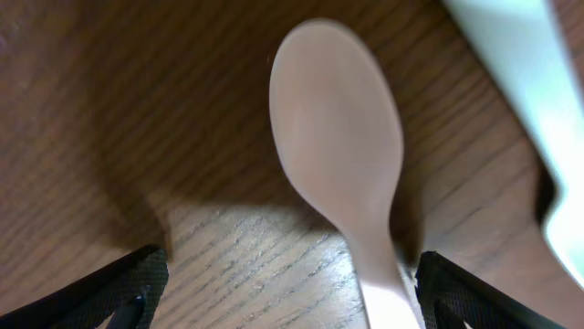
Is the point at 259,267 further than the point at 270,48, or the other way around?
the point at 259,267

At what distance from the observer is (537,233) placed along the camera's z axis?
94 mm

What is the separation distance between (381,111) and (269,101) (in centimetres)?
3.1

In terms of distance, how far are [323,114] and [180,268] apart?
70 millimetres

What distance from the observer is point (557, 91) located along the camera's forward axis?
79 mm

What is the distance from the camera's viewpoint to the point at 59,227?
9.7cm

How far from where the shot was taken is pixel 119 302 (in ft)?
0.235

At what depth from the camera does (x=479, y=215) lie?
0.092m

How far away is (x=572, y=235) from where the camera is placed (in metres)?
0.090

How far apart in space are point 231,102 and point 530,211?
98mm

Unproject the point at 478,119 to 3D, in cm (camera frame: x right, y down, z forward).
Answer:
(5.4, -1.2, 8.4)

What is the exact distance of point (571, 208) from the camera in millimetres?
88

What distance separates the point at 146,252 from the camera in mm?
84

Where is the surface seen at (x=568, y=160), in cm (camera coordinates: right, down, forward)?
(8.0, -0.1, 8.4)

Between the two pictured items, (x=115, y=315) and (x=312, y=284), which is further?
(x=312, y=284)

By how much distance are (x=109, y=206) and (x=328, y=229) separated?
71mm
